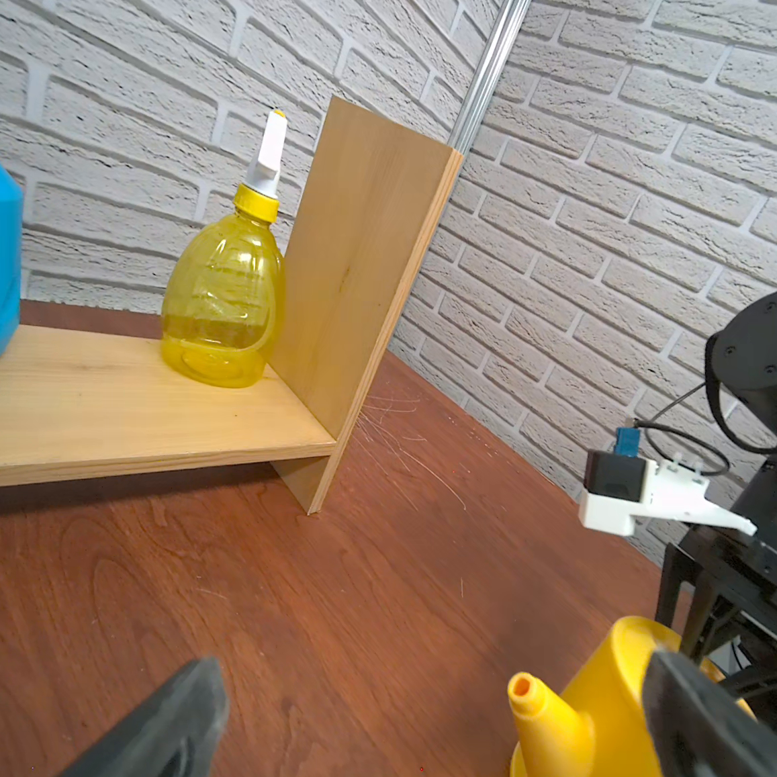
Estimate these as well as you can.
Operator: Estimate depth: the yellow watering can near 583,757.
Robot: Around 232 millimeters.
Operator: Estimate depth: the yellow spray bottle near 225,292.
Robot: Around 356 millimeters.
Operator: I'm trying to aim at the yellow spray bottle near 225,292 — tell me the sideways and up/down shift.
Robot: Just 166 millimeters left and 8 millimeters up.
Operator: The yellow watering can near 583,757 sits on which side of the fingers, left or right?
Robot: Hmm, right.
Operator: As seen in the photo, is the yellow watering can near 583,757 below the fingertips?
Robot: Yes.
